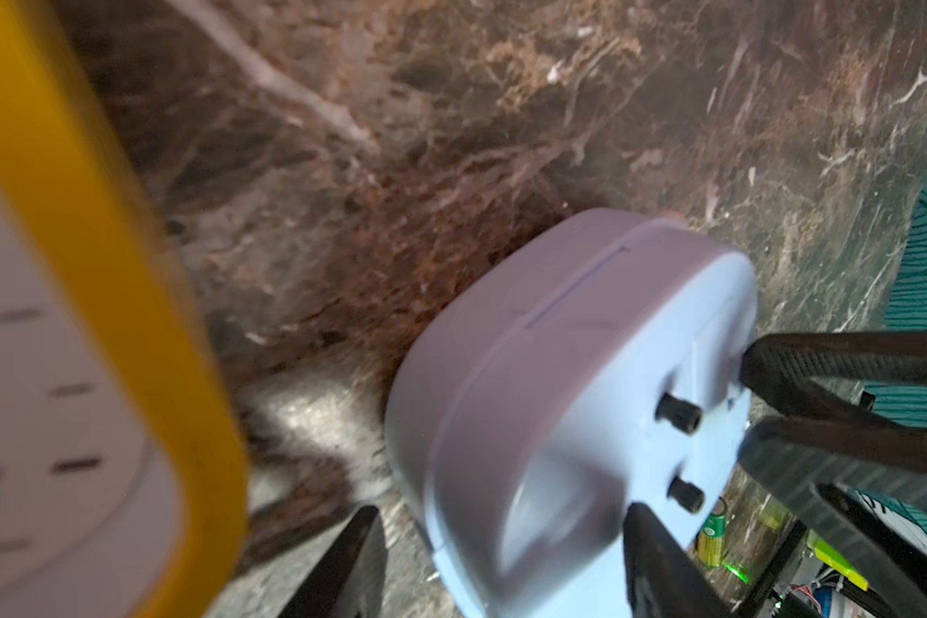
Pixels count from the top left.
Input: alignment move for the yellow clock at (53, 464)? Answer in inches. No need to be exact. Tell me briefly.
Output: 2 inches to the left and 2 inches up.
